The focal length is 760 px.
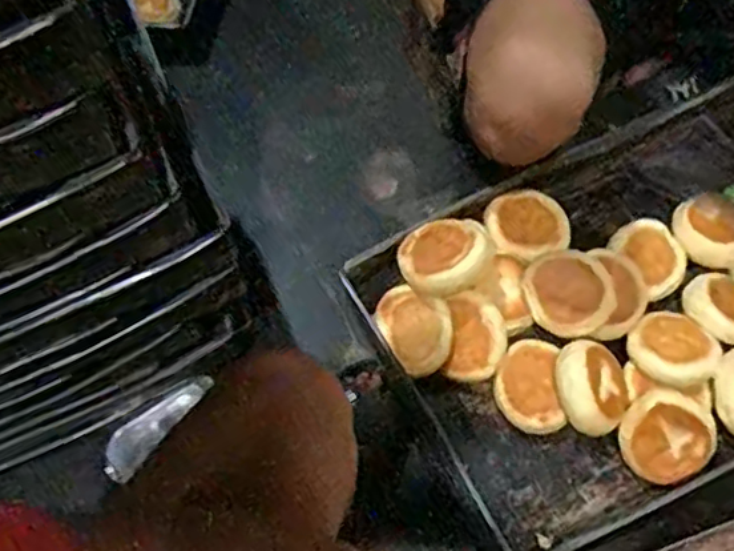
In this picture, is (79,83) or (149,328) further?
(149,328)

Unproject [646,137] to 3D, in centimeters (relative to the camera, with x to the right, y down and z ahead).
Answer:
(34.9, -17.2, 94.8)

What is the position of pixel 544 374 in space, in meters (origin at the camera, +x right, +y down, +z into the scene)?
(0.190, 0.106, 0.813)

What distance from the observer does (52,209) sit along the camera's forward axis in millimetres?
548

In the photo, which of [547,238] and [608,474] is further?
[547,238]

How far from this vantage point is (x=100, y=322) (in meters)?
0.702

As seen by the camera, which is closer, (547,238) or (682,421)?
(682,421)

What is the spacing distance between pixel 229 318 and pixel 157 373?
0.111 metres

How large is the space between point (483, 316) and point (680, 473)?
248mm

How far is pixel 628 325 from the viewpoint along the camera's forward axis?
2.758ft

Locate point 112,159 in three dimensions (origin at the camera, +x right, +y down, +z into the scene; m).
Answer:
(-0.180, -0.082, 0.537)

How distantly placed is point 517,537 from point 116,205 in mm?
500

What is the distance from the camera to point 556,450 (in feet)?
2.634

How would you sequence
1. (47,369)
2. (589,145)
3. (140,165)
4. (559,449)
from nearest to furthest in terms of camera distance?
(140,165) < (47,369) < (559,449) < (589,145)

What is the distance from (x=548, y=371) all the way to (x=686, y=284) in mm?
203

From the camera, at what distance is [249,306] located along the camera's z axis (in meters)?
0.785

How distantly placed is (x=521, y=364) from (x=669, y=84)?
421 mm

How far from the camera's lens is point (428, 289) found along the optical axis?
0.790m

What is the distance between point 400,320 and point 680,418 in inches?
11.63

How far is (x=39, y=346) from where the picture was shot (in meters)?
0.696

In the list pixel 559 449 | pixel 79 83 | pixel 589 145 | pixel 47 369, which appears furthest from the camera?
pixel 589 145

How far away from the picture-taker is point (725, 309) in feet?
2.747

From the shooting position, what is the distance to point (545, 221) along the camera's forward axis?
0.879 meters
